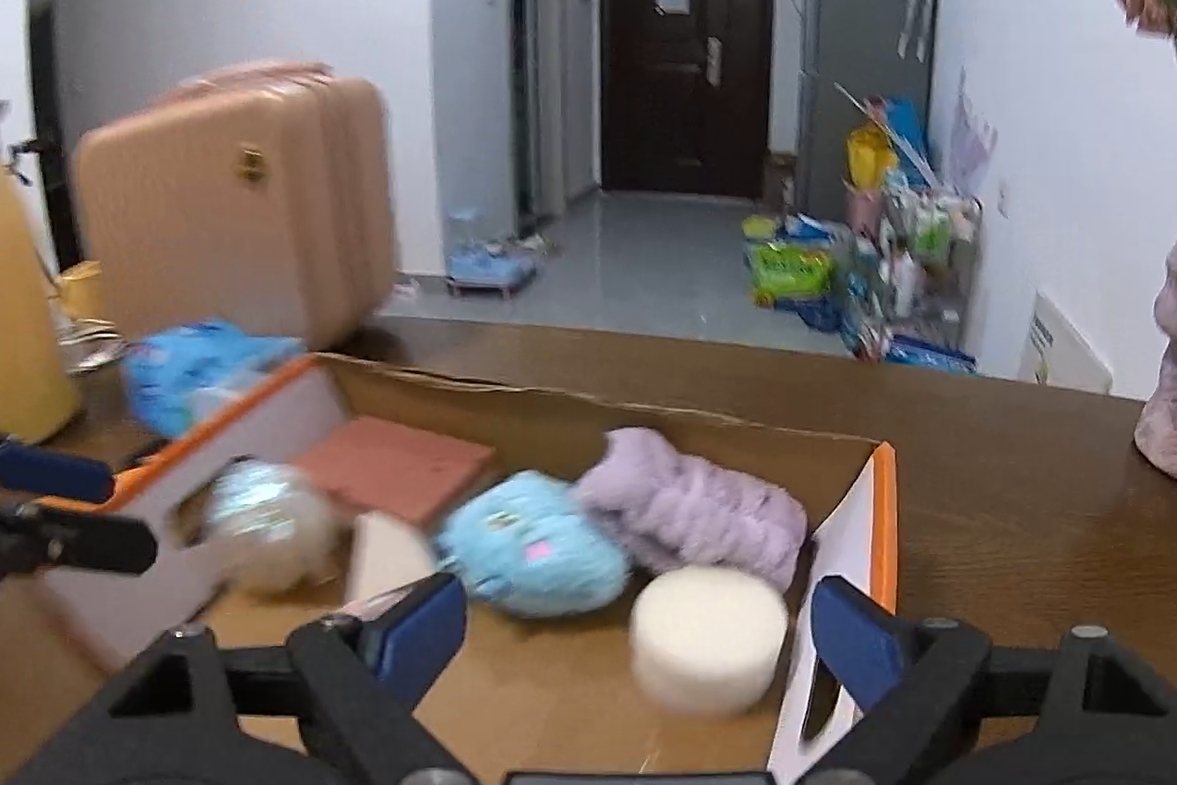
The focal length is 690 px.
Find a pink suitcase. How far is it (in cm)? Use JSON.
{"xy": [241, 201], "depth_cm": 44.3}
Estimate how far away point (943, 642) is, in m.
0.086
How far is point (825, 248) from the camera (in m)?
2.598
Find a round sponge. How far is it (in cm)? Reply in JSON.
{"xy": [708, 631], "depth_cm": 25.4}
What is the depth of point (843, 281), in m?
2.498
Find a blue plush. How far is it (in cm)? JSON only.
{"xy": [523, 548], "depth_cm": 28.5}
